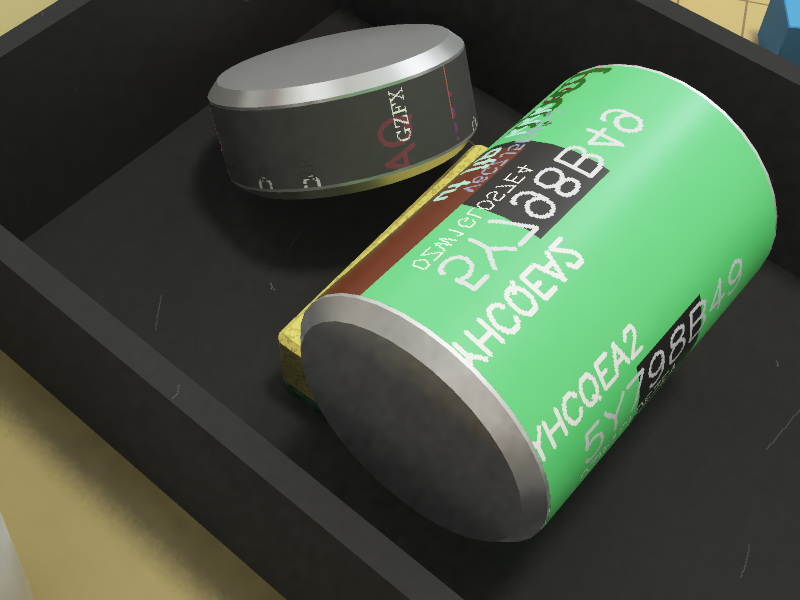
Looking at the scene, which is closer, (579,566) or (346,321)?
(346,321)

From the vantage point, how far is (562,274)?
0.779 feet

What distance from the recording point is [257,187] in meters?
0.34

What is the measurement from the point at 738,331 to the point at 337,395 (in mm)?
156

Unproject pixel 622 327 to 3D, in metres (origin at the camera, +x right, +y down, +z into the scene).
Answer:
(0.049, 0.006, 0.242)

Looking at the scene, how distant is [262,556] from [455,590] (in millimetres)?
55

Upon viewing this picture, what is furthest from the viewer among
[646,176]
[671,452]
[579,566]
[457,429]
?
[671,452]

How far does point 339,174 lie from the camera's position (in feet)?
1.07

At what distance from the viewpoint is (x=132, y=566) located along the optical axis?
1.014 ft

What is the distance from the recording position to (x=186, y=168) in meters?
0.39

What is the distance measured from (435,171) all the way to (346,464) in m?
0.12

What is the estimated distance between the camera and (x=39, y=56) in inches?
13.05

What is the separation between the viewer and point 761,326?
0.36 metres

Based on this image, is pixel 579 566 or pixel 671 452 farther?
pixel 671 452

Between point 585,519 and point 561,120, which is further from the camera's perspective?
point 585,519

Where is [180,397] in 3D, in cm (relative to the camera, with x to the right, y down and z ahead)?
(-5.1, 2.3, 25.5)

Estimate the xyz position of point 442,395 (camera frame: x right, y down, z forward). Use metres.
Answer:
(0.009, 0.020, 0.228)

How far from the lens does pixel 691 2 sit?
0.46 meters

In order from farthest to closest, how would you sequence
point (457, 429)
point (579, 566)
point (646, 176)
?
point (579, 566), point (646, 176), point (457, 429)

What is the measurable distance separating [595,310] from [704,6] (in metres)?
0.26

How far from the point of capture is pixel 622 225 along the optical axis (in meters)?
0.25

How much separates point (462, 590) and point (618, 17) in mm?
185

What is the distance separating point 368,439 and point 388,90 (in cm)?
10.9
